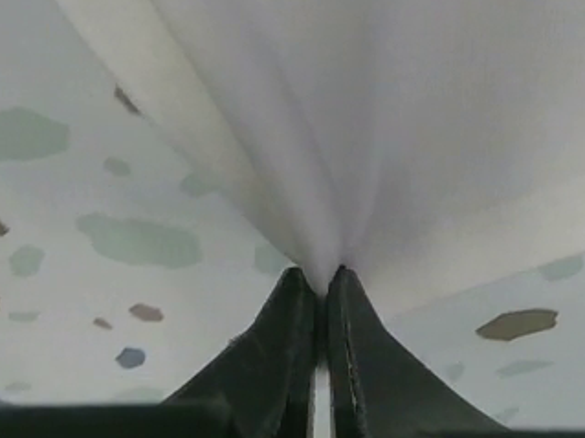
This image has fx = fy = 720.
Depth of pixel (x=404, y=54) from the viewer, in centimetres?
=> 13 cm.
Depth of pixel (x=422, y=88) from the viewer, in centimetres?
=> 13 cm.
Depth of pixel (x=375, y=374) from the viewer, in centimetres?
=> 9 cm.
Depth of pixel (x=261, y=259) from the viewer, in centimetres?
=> 17 cm.
